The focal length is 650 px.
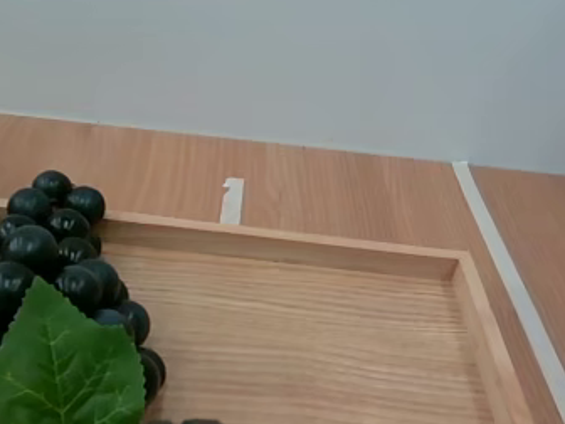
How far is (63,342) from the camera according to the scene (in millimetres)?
214

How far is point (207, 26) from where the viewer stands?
17.51 inches

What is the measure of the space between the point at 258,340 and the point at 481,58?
0.271 metres

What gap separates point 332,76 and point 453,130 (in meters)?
0.098

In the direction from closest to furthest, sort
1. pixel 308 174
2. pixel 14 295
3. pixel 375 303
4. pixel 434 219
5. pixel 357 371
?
pixel 14 295
pixel 357 371
pixel 375 303
pixel 434 219
pixel 308 174

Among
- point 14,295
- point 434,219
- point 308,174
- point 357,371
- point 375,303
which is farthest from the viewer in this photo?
point 308,174

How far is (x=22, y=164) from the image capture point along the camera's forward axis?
0.419m

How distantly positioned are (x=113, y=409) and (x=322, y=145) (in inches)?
12.19

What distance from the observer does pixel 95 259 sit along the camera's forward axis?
264mm

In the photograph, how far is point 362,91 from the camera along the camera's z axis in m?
0.469

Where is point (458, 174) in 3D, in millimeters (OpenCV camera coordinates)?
(127, -26, 481)

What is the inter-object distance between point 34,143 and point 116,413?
0.920 feet

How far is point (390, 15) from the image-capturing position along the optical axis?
0.442 m

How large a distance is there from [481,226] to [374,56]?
136mm

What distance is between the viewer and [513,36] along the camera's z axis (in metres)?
0.449

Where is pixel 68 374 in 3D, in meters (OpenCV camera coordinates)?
(-0.072, 0.055, 0.213)

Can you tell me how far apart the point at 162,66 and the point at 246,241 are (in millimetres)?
178

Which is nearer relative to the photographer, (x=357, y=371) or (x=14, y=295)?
(x=14, y=295)

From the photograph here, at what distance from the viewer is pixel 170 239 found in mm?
341

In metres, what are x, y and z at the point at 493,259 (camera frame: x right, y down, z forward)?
(0.125, 0.029, 0.392)

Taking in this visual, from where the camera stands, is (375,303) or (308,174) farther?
(308,174)

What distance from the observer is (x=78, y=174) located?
16.42 inches

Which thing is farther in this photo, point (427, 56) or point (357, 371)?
point (427, 56)
